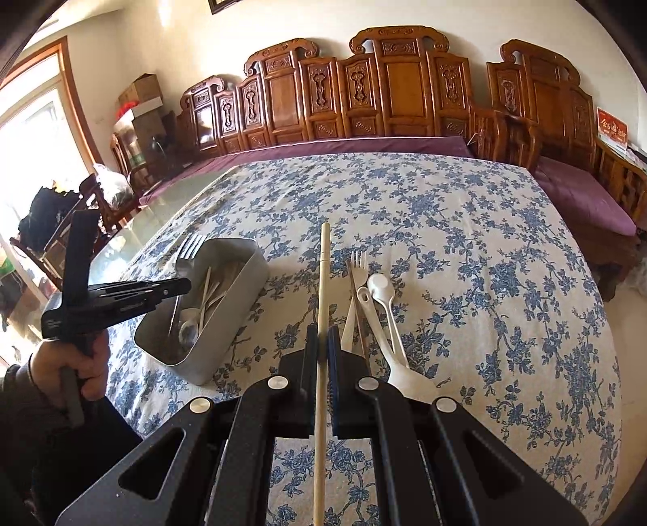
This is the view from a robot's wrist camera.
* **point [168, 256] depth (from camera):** 48.3 centimetres
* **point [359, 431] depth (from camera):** 6.7 centimetres
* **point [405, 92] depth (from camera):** 96.9 centimetres
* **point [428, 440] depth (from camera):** 6.2 centimetres
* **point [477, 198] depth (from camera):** 41.1 centimetres
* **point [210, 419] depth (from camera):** 6.3 centimetres
